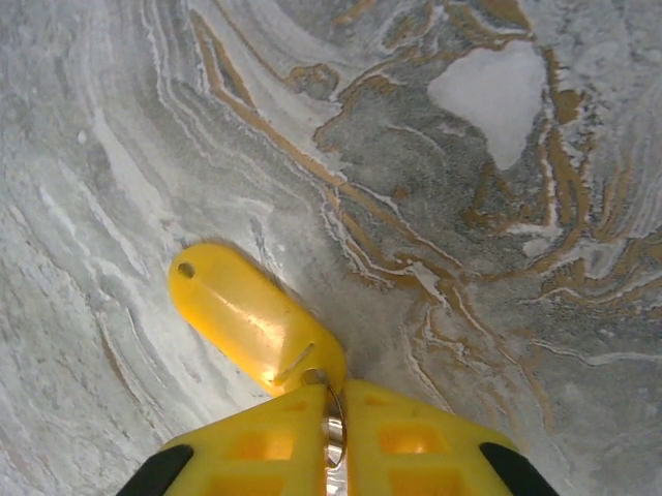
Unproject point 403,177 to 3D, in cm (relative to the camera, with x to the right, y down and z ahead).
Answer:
(1.4, -1.4, 8.0)

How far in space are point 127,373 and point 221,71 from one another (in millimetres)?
83

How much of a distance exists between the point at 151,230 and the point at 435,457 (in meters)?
0.077

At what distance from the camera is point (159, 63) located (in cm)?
8.4

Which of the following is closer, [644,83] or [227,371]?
[644,83]

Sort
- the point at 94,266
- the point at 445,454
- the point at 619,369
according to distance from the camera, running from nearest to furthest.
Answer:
the point at 445,454
the point at 619,369
the point at 94,266

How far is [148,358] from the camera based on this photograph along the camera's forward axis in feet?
0.351

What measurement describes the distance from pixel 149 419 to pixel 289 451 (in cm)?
6.4

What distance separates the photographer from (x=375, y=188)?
0.082 m

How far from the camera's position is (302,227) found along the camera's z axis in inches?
3.44

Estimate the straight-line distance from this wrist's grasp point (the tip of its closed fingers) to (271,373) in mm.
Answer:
17

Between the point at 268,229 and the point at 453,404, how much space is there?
58 millimetres

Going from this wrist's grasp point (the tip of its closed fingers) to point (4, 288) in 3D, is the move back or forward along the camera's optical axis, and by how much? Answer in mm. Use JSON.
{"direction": "forward", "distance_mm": 18}

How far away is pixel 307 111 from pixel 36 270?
0.085 meters

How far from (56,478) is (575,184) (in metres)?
0.169

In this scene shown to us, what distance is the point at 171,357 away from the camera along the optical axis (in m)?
0.105

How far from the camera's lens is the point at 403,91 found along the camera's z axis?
7.6 centimetres

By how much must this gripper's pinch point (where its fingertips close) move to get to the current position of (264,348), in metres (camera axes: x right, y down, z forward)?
(-0.017, -0.012, 0.001)

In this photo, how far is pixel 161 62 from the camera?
0.275 feet

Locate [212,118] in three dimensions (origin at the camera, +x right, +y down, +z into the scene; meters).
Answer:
(-0.025, -0.027, 0.085)

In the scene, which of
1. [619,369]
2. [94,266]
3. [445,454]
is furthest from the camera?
[94,266]

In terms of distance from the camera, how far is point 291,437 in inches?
2.72

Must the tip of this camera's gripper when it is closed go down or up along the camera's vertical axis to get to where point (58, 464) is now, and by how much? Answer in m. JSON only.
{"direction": "down", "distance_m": 0.033}

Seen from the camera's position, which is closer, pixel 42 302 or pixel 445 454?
pixel 445 454

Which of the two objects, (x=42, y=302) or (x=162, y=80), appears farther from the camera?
(x=42, y=302)

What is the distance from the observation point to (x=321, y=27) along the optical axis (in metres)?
0.076

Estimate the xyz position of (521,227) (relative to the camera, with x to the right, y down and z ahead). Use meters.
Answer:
(0.037, -0.004, 0.078)
